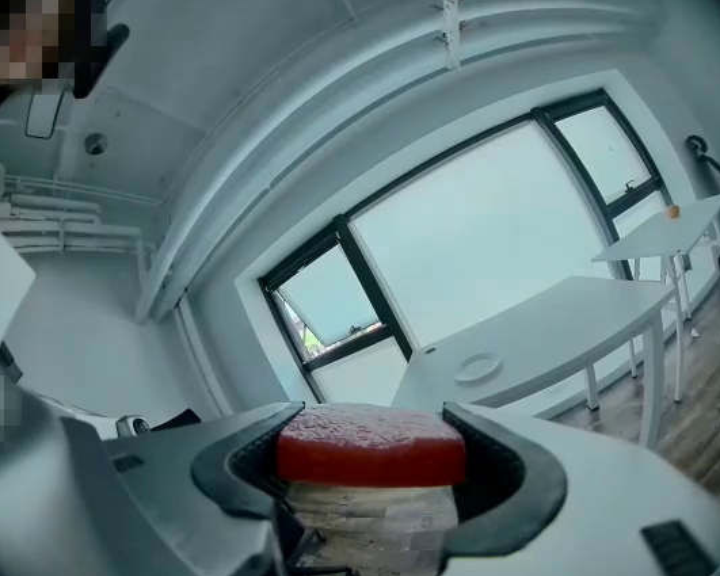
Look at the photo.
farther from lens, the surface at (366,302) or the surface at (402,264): The surface at (366,302).
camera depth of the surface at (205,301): 1.7 metres.
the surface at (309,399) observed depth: 1.5 metres.
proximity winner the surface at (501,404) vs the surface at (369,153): The surface at (501,404).
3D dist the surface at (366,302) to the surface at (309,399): 0.9 metres.
